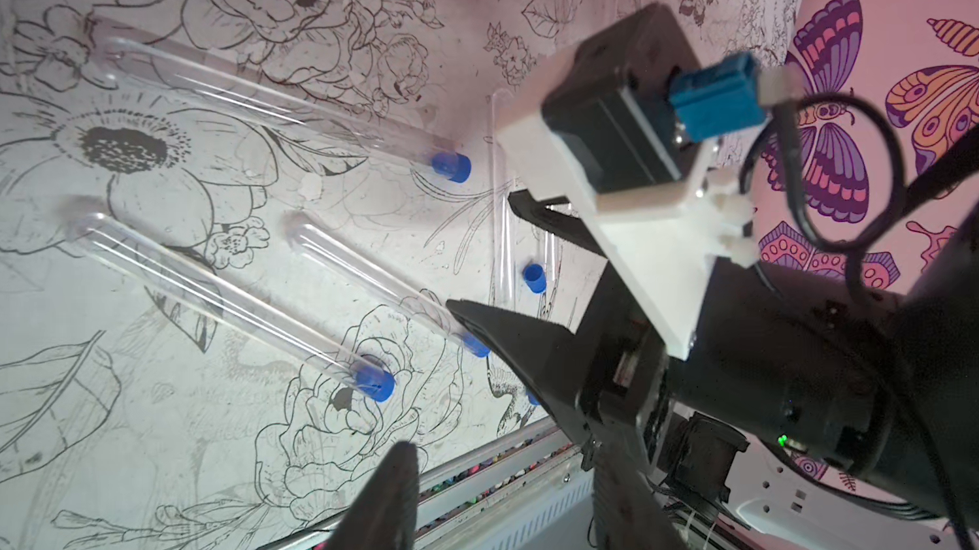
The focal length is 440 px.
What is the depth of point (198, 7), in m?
0.158
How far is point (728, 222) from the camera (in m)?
0.117
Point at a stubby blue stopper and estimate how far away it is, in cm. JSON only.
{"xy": [449, 164], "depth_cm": 24.4}
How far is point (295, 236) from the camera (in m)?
0.200
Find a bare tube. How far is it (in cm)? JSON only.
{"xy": [101, 237], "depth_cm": 15.3}
